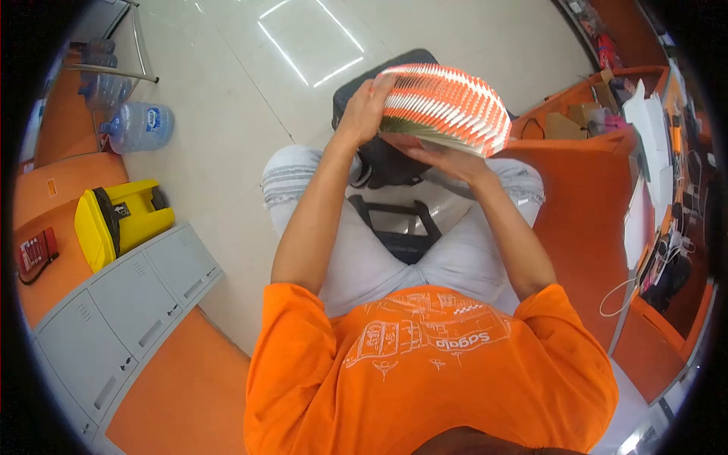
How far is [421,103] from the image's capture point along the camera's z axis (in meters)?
0.264

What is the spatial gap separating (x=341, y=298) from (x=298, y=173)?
9.33 inches

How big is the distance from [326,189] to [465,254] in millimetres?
342

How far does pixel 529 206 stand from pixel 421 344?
38.2 centimetres

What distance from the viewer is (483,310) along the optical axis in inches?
12.58

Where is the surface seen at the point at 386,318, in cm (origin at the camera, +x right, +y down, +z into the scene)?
(2.7, 14.0, 34.9)

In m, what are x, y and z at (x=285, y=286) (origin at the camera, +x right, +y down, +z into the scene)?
(-0.109, 0.074, 0.283)

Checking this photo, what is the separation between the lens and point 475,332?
0.277 metres

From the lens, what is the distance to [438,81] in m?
0.248

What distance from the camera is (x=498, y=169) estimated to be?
47.8 centimetres

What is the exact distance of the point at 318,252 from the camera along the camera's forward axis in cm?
32.1

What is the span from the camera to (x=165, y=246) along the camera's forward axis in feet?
2.733

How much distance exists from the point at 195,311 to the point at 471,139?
65.15 inches

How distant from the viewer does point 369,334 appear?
0.280 meters

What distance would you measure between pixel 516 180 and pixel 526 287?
0.242 metres

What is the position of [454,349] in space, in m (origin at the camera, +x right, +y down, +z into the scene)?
(0.111, 0.156, 0.259)

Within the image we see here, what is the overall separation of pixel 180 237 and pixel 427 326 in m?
1.286

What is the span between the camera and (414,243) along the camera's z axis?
59.9 centimetres
